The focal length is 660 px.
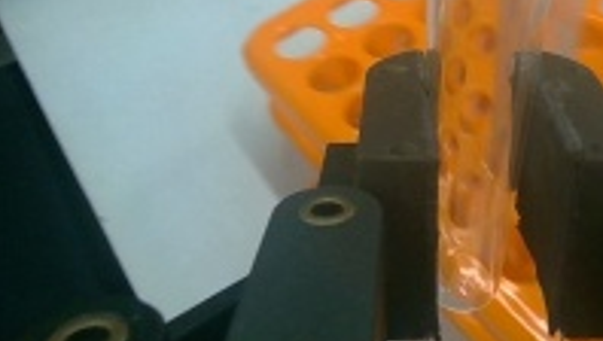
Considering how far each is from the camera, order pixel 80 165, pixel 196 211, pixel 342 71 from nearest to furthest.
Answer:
1. pixel 342 71
2. pixel 196 211
3. pixel 80 165

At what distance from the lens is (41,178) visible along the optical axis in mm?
354

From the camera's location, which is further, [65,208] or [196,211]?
[65,208]

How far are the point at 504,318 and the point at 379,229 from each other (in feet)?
0.299

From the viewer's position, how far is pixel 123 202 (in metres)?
0.274

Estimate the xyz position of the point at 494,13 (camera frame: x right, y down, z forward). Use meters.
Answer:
(0.023, -0.019, 0.076)

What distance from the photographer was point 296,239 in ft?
0.237

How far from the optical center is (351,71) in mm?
219

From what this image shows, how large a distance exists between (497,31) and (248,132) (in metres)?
0.206

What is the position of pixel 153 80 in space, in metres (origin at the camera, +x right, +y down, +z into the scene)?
(-0.065, -0.042, 0.316)

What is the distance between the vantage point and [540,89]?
88 millimetres

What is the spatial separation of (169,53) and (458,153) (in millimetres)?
255

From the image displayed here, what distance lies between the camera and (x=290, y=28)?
236 mm

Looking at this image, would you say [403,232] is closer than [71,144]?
Yes

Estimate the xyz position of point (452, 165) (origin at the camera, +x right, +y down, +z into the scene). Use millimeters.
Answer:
(21, -1, 92)

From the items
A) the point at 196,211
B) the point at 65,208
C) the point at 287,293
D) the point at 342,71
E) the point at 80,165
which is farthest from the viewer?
the point at 65,208

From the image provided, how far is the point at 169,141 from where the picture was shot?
28.8cm

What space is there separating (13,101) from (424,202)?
37.0 cm

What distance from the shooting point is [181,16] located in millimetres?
342

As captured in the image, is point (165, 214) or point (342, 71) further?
point (165, 214)

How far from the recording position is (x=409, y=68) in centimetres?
9.9

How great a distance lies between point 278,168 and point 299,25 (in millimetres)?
57
